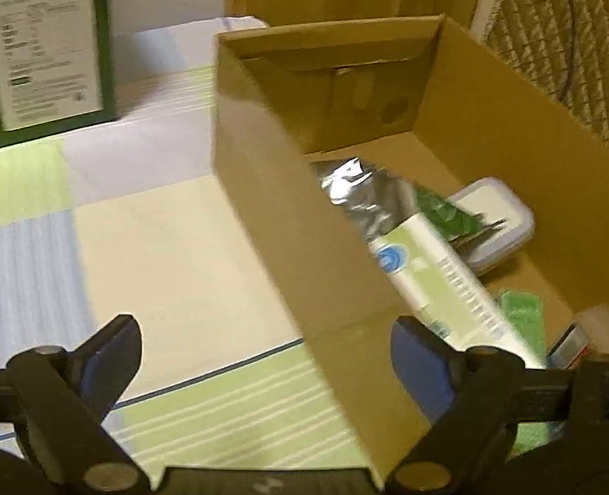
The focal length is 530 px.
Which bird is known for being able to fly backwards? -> The hummingbird.
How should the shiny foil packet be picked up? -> Grip it gently by an edge, so that it doesn't get squashed or torn.
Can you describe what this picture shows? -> A two-fingered gripper is held over a bed or table with a patterned cloth, next to an open box holding several household items.
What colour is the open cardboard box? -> The open cardboard box is brown.
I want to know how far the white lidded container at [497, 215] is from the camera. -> 14.7 inches.
